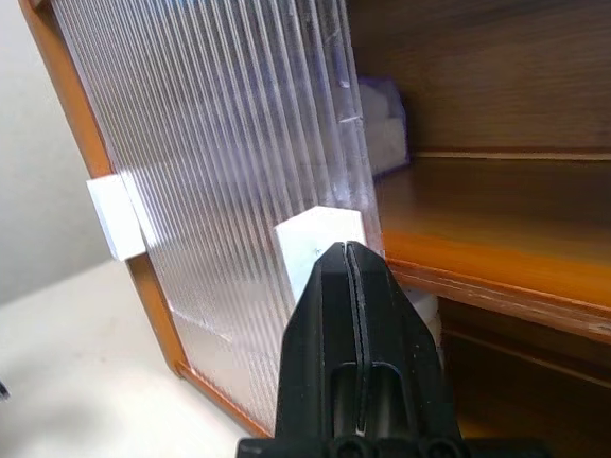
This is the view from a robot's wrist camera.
When you look at this photo, can you tell me which of the two, point (289, 424) or point (256, 105), is positioned farther away from the camera that took it?
point (256, 105)
Depth of point (269, 50) from the viewer?
4.9 in
Report the depth value at point (164, 203).
8.7 in
closer one? point (412, 340) / point (213, 7)
point (412, 340)
What's the camera depth reading for point (208, 34)?
5.7 in
Point (208, 34) is how far from point (164, 203)?
4.0 in
